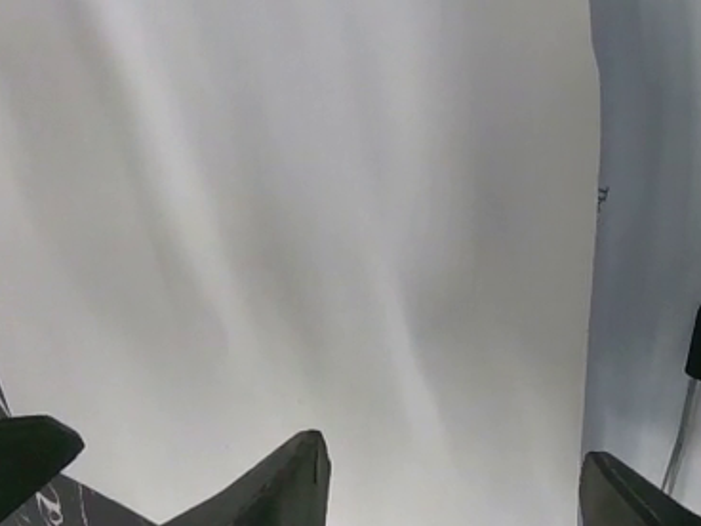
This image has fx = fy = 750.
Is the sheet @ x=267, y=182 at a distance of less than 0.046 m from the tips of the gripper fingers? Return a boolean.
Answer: false
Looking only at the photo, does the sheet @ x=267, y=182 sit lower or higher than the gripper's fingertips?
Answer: higher
